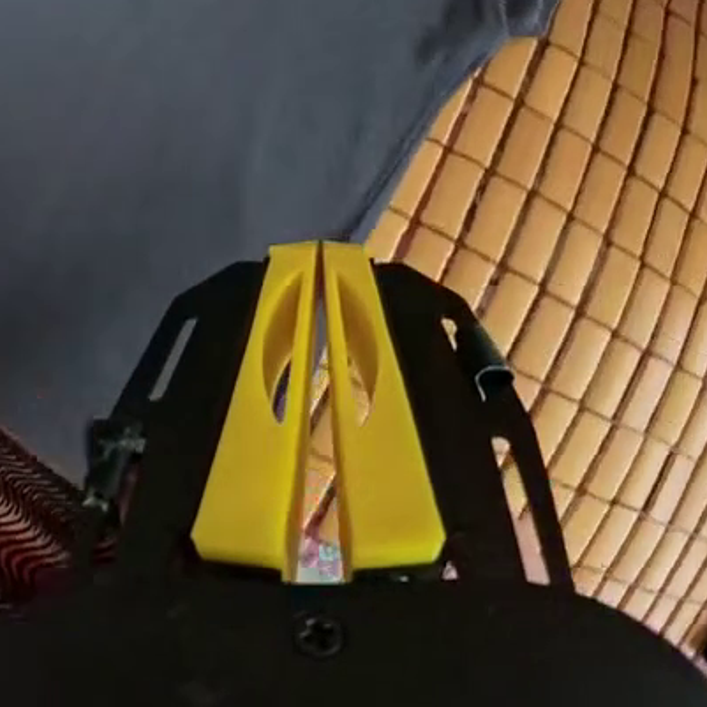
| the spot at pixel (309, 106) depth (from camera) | 21 centimetres |
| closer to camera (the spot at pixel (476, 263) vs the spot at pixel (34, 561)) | the spot at pixel (476, 263) |
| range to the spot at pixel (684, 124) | 22 centimetres |
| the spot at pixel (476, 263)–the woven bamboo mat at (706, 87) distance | 18 centimetres |
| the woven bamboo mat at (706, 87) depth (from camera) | 22 centimetres |
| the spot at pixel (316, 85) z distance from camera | 21 centimetres |
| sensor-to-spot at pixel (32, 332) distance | 22 centimetres |
